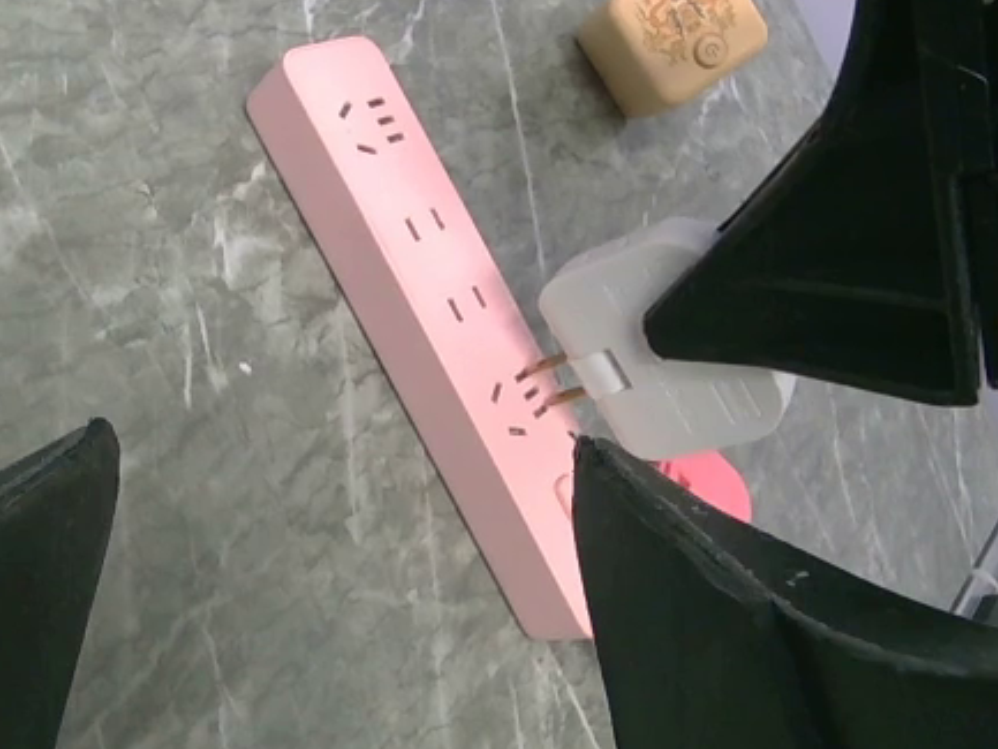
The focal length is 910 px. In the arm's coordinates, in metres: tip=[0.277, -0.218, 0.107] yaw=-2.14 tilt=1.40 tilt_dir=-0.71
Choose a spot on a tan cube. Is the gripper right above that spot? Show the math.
Tan cube: pixel (674, 33)
Spot straight below the gripper: (111, 557)
Error right in the image ≈ 0.189 m
Error up in the image ≈ 0.243 m
Image right, in the arm's axes = (cos(yaw), sin(yaw)) = (cos(-2.14), sin(-2.14)) = (-0.539, -0.842)
Image up, in the arm's axes = (-sin(yaw), cos(yaw)) = (0.842, -0.539)
Move = error right × image right + error up × image up = 0.189 × (-0.539, -0.842) + 0.243 × (0.842, -0.539) = (0.103, -0.290) m
New position = tip + move = (0.277, -0.218) + (0.103, -0.290) = (0.380, -0.508) m
Length of the move = √(0.103² + (-0.290)²) = 0.308 m
Lined up (within 0.02 m)? 0.308 ≥ 0.02, so no
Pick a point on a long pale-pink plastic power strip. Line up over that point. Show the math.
Long pale-pink plastic power strip: pixel (330, 114)
Spot straight below the gripper: (111, 557)
Error right in the image ≈ 0.034 m
Error up in the image ≈ 0.132 m
Image right, in the arm's axes = (cos(yaw), sin(yaw)) = (cos(-2.14), sin(-2.14)) = (-0.539, -0.842)
Image up, in the arm's axes = (-sin(yaw), cos(yaw)) = (0.842, -0.539)
Move = error right × image right + error up × image up = 0.034 × (-0.539, -0.842) + 0.132 × (0.842, -0.539) = (0.093, -0.100) m
New position = tip + move = (0.277, -0.218) + (0.093, -0.100) = (0.370, -0.318) m
Length of the move = √(0.093² + (-0.100)²) = 0.137 m
Already lined up (within 0.02 m)? 0.137 ≥ 0.02, so no
